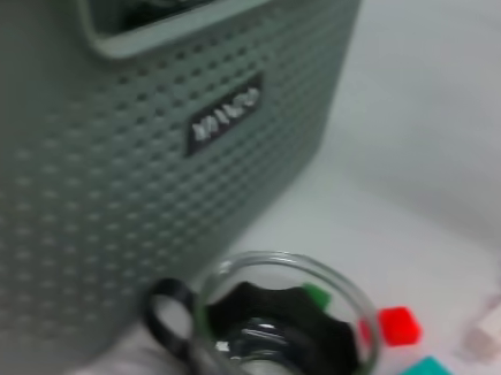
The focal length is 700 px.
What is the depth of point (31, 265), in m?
0.24
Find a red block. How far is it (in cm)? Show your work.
Pixel: (399, 323)
Edge pixels: (397, 307), (402, 345)
Apparent span = √((402 - 397)² + (345 - 307)²) = 38 px
Real span ≈ 1.8 cm
Distance from the camera = focal length × real span / apparent span = 700 × 1.8 / 38 = 33.2 cm
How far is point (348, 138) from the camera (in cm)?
49.0
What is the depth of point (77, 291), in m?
0.27
